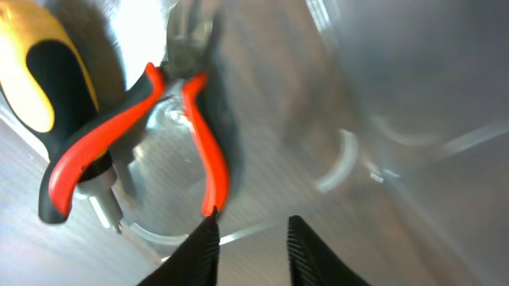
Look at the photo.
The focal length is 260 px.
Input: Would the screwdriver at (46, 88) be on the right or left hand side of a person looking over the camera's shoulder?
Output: left
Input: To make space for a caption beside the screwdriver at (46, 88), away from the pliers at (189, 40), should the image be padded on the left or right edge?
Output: left
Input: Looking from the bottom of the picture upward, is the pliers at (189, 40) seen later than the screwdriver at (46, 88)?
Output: yes
